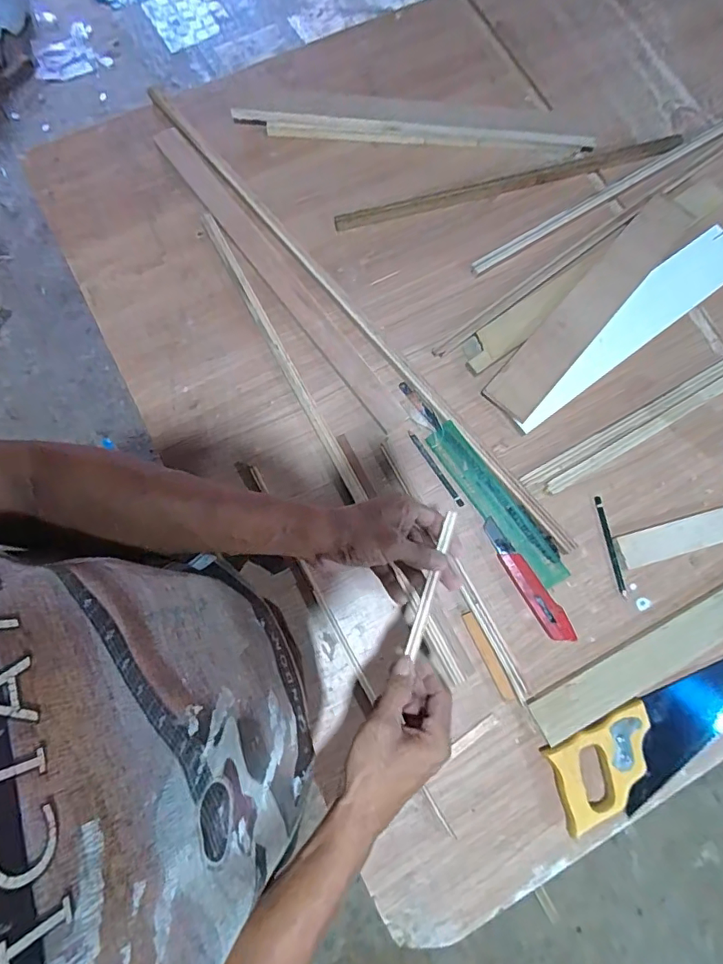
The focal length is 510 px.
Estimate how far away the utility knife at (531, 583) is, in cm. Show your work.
Edge pixels: (486, 519), (568, 642)
Actual size across the line of sight ≈ 18.9 cm
Apparent size = √((568 − 486)² + (642 − 519)²) = 148 px
Distance = focal length × actual size ÷ apparent size = 510 × 18.9 ÷ 148 = 65.1 cm
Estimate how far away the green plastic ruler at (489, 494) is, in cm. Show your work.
Edge pixels: (432, 433), (559, 583)
Actual size across the line of sight ≈ 26.2 cm
Apparent size = √((559 − 432)² + (583 − 433)²) = 197 px
Distance = focal length × actual size ÷ apparent size = 510 × 26.2 ÷ 197 = 67.8 cm
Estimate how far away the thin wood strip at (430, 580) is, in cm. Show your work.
Edge pixels: (453, 511), (409, 659)
Actual size across the line of sight ≈ 14.2 cm
Apparent size = √((453 − 409)² + (659 − 511)²) = 154 px
Distance = focal length × actual size ÷ apparent size = 510 × 14.2 ÷ 154 = 47.0 cm
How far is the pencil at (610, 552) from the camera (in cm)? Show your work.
Edge pixels: (596, 496), (625, 597)
Actual size across the line of sight ≈ 14.0 cm
Apparent size = √((625 − 596)² + (597 − 496)²) = 105 px
Distance = focal length × actual size ÷ apparent size = 510 × 14.0 ÷ 105 = 68.0 cm
